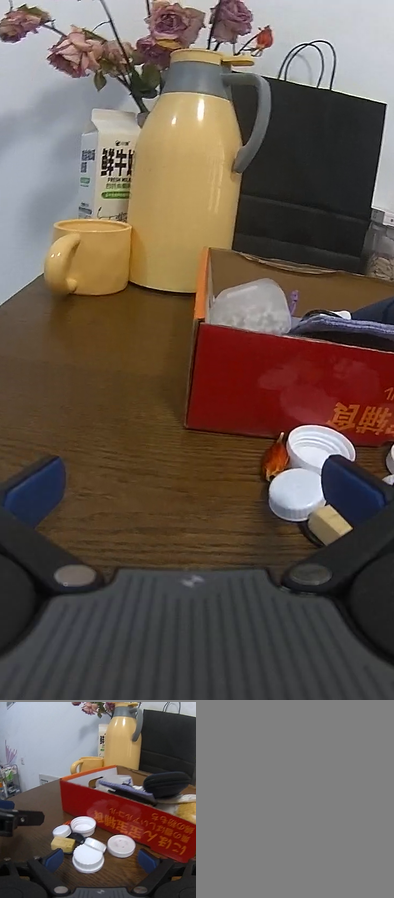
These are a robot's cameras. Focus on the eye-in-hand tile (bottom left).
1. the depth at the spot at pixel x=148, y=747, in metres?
roughly 0.526 metres
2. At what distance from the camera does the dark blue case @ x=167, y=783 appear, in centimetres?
roughly 17.3 centimetres
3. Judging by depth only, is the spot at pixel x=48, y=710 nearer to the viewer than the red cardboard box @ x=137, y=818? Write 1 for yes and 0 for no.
0
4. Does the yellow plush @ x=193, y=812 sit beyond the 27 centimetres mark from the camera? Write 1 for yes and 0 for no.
0
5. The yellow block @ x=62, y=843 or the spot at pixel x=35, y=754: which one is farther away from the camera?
the spot at pixel x=35, y=754
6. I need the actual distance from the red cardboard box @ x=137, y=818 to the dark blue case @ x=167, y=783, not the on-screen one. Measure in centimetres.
roughly 6.6 centimetres
